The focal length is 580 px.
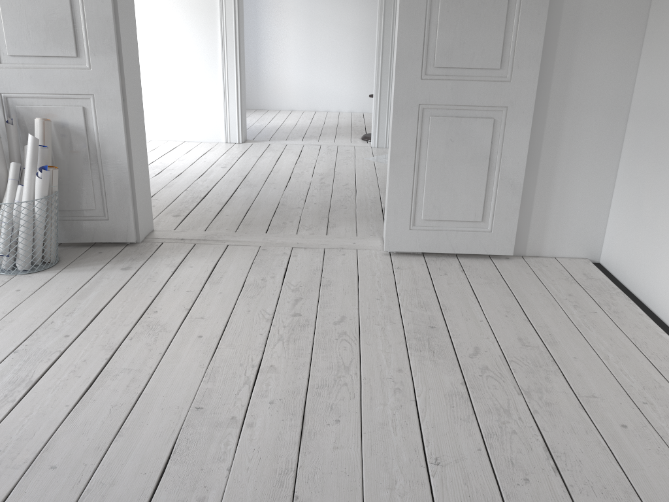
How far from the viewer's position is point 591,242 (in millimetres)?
3026

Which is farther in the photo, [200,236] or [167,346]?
[200,236]

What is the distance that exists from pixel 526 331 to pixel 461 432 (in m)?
0.74

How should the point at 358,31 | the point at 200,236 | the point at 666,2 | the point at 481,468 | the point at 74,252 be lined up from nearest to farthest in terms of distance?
the point at 481,468
the point at 666,2
the point at 74,252
the point at 200,236
the point at 358,31

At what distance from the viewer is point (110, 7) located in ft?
8.67

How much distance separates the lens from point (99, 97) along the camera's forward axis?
9.08 ft

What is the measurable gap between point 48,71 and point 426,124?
180 centimetres

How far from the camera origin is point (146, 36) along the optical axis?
561 centimetres

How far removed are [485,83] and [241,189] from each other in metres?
2.08

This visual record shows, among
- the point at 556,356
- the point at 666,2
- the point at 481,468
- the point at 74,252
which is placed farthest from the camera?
the point at 74,252

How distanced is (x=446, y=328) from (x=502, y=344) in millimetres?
221

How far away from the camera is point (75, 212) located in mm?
2951

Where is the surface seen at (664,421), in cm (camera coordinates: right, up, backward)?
(100, -52, -175)

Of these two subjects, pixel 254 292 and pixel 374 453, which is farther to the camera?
pixel 254 292

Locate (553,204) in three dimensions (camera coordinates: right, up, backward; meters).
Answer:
(1.12, 0.23, -2.96)

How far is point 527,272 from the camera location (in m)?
2.84

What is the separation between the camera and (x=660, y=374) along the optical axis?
200 centimetres

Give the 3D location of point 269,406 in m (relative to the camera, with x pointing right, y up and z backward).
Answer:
(-0.20, -0.48, -1.76)

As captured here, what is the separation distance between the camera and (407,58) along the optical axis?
267cm

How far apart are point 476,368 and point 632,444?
0.52 metres

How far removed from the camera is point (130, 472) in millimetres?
1495

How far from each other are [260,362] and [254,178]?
273 centimetres
